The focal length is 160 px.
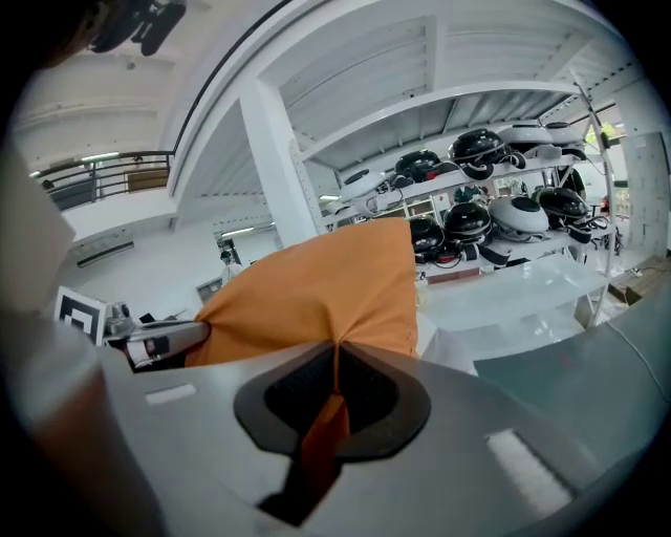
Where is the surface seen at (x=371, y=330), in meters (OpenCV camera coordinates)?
(0.025, 0.049, 0.114)

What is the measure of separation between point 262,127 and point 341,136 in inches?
20.71

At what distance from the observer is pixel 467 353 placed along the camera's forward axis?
57.2 cm

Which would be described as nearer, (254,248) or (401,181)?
(401,181)

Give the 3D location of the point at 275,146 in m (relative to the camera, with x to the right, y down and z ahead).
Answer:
(-0.372, -0.699, 0.762)

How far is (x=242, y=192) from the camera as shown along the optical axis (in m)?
3.002

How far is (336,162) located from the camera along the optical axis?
1081 millimetres

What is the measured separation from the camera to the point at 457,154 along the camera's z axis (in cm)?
64.8

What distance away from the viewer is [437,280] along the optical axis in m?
1.332

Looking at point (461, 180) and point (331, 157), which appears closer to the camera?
point (461, 180)

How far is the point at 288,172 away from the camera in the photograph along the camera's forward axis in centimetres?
82.6

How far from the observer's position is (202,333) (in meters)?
0.146

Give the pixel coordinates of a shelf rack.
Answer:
(506, 169)

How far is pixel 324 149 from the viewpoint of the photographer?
77.3cm

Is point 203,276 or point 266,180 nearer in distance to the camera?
point 266,180

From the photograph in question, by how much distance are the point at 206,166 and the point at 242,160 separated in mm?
555

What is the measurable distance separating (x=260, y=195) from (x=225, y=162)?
1.829 metres

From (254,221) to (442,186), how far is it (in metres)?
5.661
